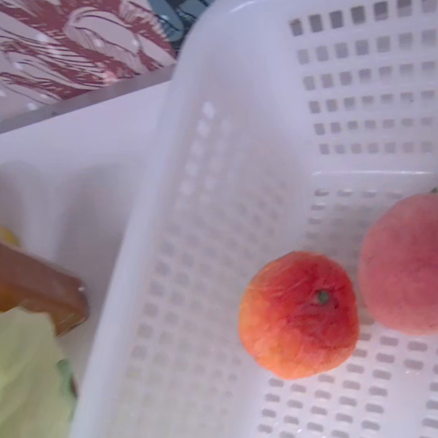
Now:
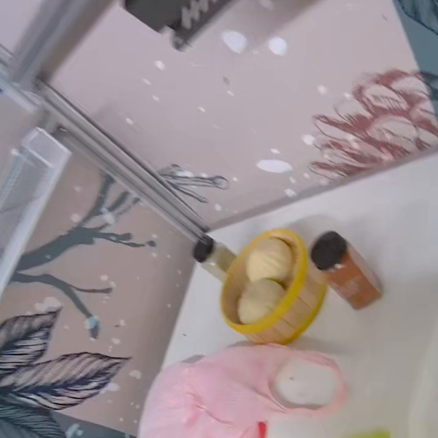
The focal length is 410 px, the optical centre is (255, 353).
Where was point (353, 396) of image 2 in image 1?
out of view
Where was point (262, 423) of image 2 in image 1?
out of view
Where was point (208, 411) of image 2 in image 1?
out of view
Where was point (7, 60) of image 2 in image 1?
out of view
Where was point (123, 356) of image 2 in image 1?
out of view
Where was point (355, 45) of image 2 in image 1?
out of view
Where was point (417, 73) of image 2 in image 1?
out of view
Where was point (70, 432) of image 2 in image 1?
out of view
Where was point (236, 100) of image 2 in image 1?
out of view
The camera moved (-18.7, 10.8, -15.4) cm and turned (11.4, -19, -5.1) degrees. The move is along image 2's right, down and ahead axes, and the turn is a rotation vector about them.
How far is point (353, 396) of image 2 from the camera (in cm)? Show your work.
Match in image 1: out of view, so can't triangulate
Depth by eye: about 50.5 cm
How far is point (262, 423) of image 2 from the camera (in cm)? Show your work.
Match in image 1: out of view, so can't triangulate
Depth by eye: about 58.6 cm
